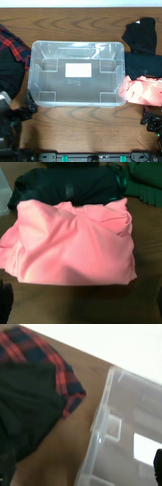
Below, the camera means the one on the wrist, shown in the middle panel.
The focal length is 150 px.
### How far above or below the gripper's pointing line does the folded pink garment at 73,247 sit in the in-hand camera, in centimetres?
up by 0.8 centimeters

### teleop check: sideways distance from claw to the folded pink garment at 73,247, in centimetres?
left by 1.2 centimeters

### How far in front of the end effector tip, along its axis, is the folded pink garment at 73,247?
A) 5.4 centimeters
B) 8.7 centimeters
A) 5.4 centimeters

